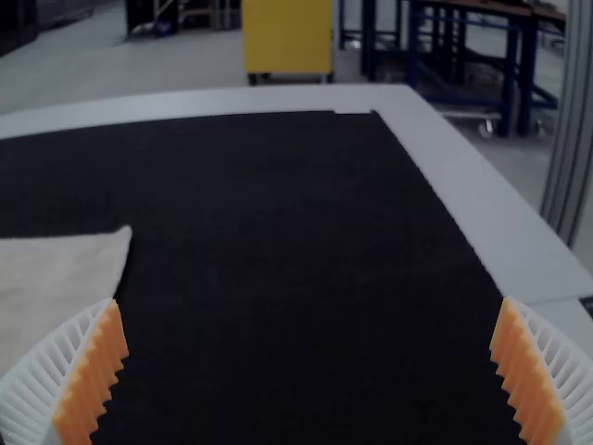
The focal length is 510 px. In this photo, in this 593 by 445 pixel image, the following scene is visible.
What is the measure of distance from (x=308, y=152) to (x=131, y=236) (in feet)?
0.98

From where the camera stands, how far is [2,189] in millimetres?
630

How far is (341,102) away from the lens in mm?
957

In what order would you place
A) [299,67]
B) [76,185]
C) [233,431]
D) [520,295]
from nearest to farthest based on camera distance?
[233,431] < [520,295] < [76,185] < [299,67]

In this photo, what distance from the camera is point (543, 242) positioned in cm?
51.4

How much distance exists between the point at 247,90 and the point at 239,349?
30.57 inches

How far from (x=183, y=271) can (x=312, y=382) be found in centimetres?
18.0

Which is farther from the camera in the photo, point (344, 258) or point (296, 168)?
point (296, 168)

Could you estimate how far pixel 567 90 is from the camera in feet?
2.69

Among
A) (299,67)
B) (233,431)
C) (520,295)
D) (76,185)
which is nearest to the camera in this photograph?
(233,431)

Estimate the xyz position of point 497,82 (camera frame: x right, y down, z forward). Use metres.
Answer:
(1.700, -1.324, 4.014)

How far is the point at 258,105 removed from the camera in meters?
0.94

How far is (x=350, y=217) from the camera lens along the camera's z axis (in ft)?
1.81

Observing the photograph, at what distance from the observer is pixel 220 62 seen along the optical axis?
4.50 meters

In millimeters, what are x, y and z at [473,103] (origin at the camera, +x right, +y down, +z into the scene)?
(1109, -853, 3083)

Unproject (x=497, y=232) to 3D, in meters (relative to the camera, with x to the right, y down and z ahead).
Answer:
(0.216, -0.002, 0.534)

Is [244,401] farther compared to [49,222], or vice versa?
[49,222]

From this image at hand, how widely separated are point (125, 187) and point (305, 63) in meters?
3.48

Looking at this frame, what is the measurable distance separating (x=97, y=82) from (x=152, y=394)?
442.4 centimetres

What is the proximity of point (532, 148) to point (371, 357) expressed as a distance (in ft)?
9.54

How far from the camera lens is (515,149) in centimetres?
281.9

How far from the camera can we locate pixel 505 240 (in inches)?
20.41
